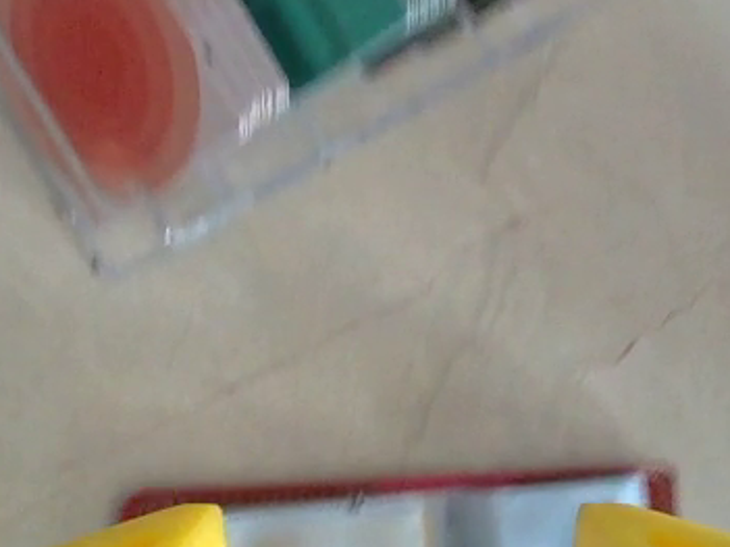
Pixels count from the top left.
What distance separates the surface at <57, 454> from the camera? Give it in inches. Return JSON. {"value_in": 6.6}
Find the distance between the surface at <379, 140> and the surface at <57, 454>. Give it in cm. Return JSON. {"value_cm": 10.9}
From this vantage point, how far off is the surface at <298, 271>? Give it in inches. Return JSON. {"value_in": 7.9}
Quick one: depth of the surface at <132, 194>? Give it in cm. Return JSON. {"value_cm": 16.3}
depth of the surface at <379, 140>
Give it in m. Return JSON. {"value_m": 0.217}
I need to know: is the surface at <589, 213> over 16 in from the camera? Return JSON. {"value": false}
